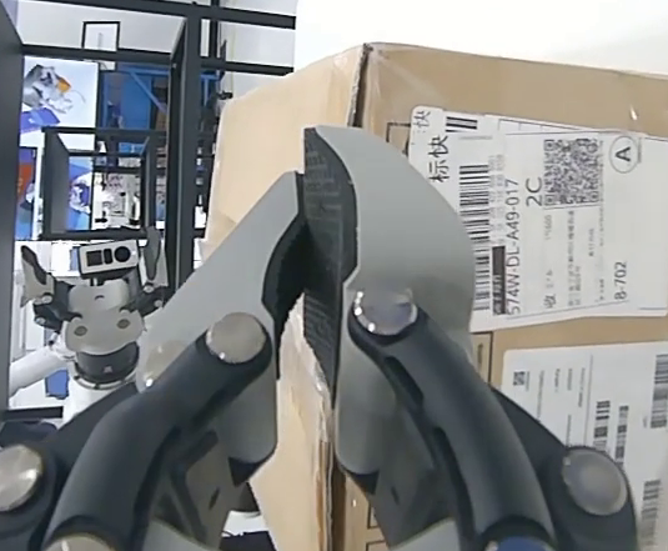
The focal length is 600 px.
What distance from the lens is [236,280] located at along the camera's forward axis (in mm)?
100

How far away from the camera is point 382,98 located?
19.7 centimetres

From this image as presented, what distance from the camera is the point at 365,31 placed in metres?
0.620

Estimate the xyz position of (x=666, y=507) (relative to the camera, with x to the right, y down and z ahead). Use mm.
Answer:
(140, 98, 279)

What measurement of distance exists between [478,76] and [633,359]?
0.131 m

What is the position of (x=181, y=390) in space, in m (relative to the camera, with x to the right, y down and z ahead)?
(-0.020, 0.015, 0.082)

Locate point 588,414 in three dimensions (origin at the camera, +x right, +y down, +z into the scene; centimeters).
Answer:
(9.9, 5.5, 25.3)

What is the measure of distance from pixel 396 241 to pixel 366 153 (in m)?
0.020

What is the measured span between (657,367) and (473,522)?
0.225m

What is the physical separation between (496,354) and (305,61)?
652 millimetres

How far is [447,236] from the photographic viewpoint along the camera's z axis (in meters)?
0.096

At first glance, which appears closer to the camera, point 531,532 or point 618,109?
point 531,532

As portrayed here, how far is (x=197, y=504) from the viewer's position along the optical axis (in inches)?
3.35

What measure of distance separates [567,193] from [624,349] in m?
0.069

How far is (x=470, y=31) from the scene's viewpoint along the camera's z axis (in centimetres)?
43.0

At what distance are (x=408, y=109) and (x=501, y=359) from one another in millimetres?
97

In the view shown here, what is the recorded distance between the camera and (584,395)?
25.0 cm

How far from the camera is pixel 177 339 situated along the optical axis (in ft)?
0.302

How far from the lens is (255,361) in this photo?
3.32 inches
